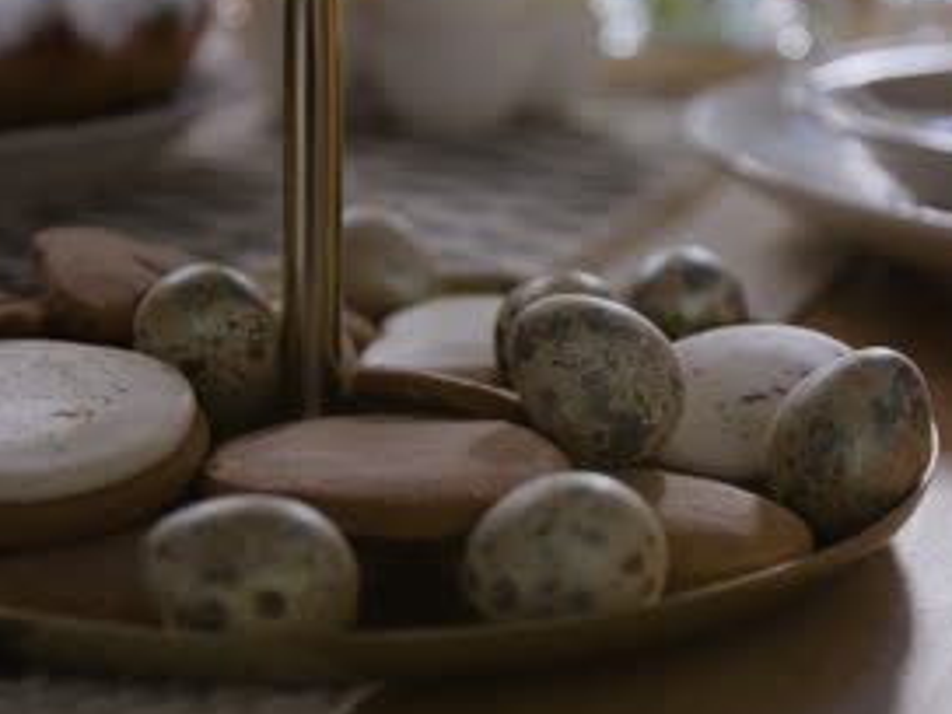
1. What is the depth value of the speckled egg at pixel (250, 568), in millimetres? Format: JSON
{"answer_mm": 393}
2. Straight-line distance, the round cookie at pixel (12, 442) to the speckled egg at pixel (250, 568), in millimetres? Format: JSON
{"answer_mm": 54}
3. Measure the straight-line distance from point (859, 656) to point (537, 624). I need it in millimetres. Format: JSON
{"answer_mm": 64}
